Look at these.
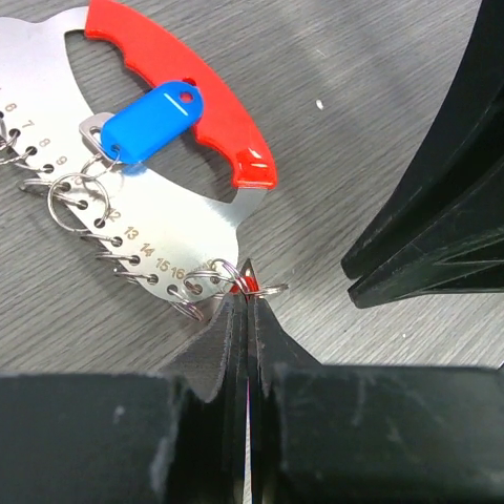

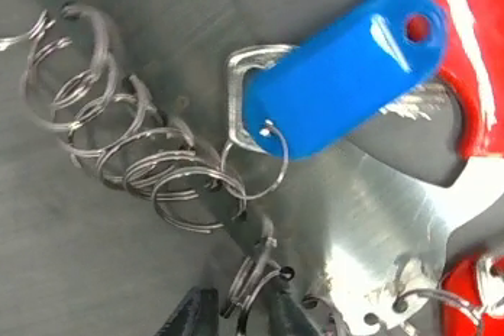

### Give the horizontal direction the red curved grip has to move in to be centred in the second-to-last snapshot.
Right

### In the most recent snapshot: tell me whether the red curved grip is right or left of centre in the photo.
Right

